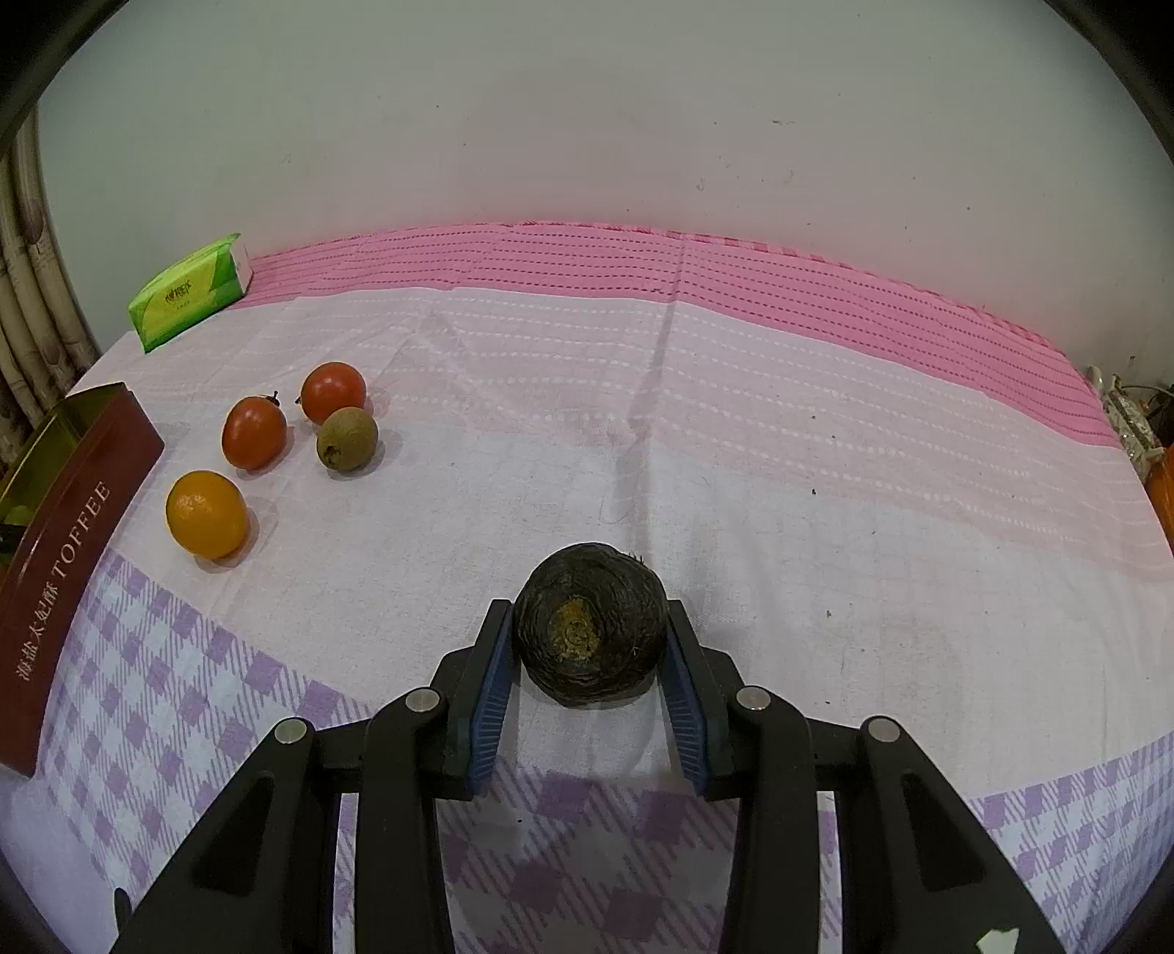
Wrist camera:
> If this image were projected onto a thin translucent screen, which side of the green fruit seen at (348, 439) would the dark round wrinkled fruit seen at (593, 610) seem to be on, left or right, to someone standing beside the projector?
right
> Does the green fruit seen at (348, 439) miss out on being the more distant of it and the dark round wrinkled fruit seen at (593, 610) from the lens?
no
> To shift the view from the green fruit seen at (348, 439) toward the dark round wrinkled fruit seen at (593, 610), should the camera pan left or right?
right
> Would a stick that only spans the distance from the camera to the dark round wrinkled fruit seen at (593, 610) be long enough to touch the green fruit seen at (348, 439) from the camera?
no
